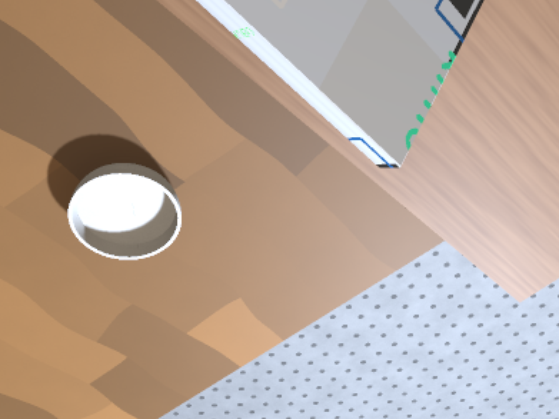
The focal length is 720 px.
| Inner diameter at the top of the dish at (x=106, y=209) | 4.8 centimeters |
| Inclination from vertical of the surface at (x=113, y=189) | 90° |
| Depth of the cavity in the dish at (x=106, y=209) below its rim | 0.8 centimeters |
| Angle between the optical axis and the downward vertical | 39° |
